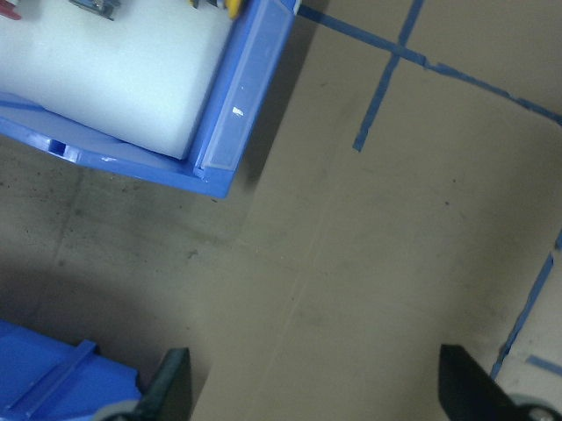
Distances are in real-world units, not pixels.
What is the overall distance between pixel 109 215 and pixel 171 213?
0.065m

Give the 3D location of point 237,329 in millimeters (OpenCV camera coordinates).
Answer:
(-51, 130, 441)

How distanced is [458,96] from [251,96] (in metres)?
0.211

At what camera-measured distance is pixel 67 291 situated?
1.423ft

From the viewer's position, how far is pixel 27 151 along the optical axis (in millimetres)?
412

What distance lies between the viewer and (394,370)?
1.473 feet

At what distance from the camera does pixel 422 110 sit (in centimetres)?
40.8

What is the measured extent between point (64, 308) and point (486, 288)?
1.489 ft

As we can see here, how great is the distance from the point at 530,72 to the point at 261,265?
0.334 m

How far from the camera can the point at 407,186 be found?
1.375 ft

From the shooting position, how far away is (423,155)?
0.415 meters

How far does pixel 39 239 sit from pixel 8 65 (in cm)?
17.3

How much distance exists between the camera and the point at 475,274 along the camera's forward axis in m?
0.433

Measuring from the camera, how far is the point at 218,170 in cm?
35.5

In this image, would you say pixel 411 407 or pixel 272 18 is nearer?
pixel 272 18

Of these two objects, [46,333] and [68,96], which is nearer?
[68,96]

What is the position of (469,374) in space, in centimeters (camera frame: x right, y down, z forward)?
(5.6, 5.0, 12.4)

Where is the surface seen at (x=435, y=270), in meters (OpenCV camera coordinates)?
(0.161, 0.065, 0.432)

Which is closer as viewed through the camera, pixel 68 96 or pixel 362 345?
pixel 68 96

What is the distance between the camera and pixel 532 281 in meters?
0.435

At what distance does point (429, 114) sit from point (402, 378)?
28.7cm
